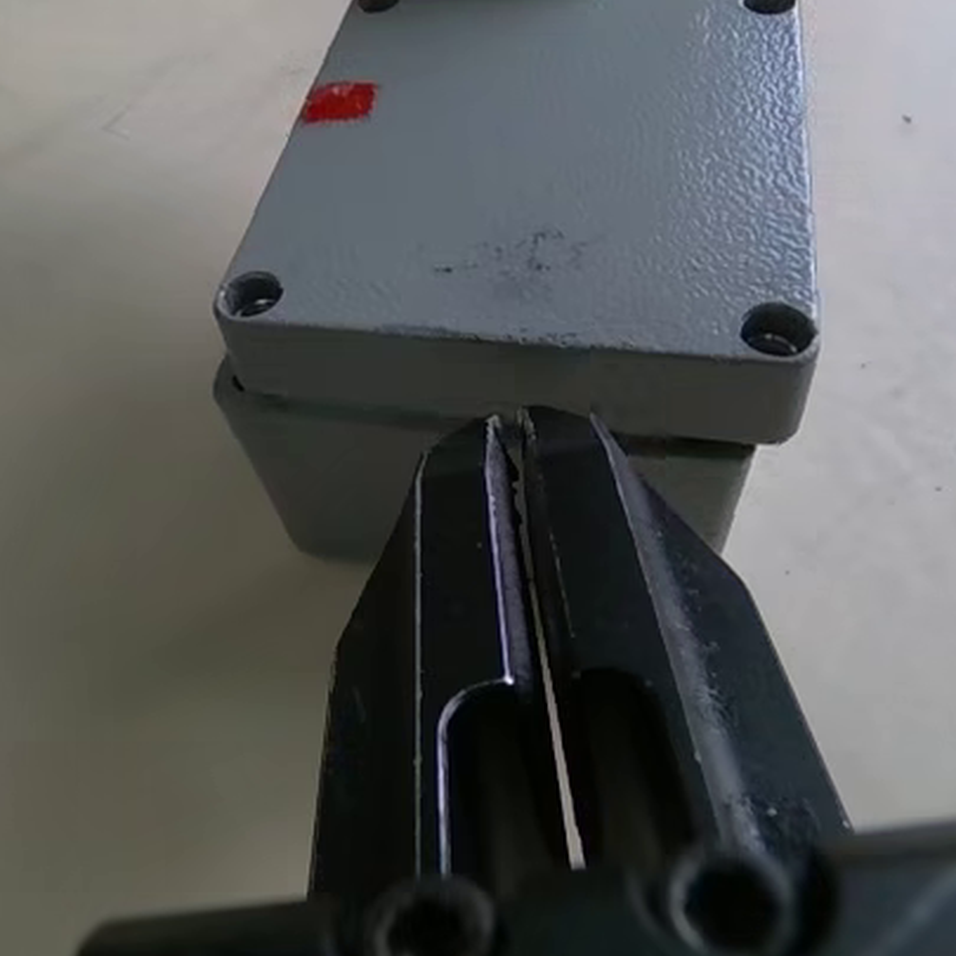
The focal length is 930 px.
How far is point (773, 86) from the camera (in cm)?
12.1
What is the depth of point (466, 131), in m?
0.120
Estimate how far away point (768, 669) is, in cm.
6.4
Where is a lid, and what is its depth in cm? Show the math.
Location: (534, 213)
Endpoints: (256, 214), (810, 214)
Span in pixels = 810 - 256 = 554 px
Actual span ≈ 6.7 cm
Distance = focal length × actual span / span in pixels = 930 × 6.7 / 554 = 11.2 cm
